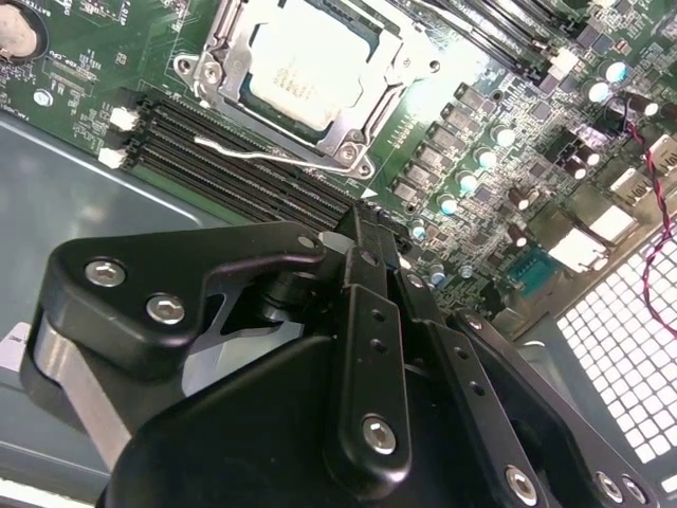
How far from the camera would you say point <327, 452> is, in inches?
2.4 inches, roughly.

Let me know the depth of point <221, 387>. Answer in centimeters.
Looks like 6.7 centimeters.

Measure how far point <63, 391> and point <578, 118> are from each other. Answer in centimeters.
Estimated: 21.6 centimeters.

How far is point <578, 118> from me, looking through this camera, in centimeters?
I'd say 19.1 centimeters.

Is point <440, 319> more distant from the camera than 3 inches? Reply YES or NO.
YES.

